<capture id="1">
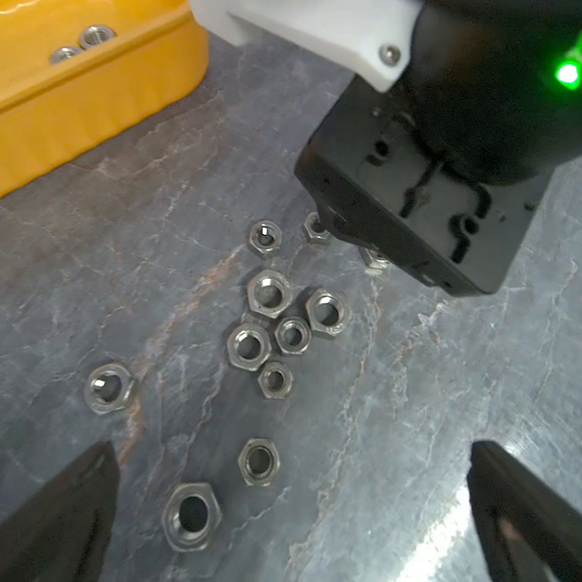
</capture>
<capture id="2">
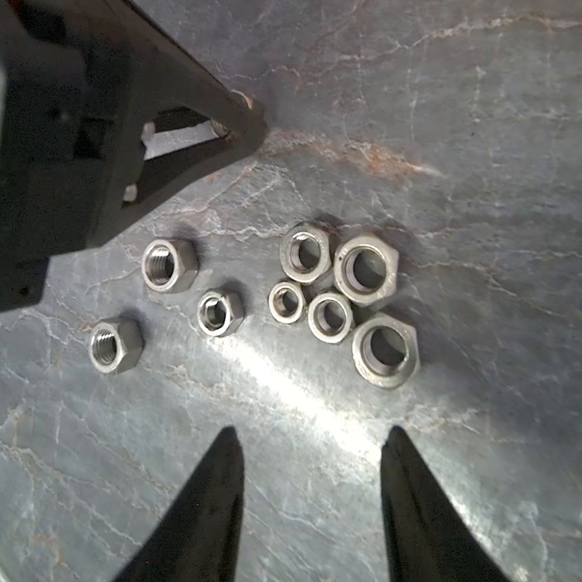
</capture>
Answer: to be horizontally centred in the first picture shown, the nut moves right.
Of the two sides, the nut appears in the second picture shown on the right.
